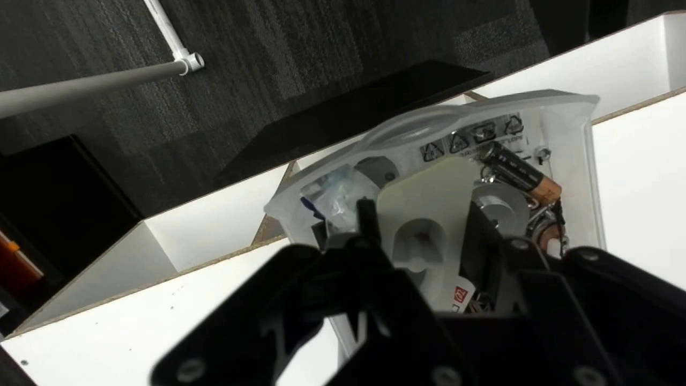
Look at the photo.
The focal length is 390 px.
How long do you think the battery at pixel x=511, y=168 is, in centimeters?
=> I'd say 5.0 cm.
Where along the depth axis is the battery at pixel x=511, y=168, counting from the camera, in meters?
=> Looks like 0.214 m.
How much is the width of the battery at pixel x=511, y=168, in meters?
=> 0.014 m, roughly.
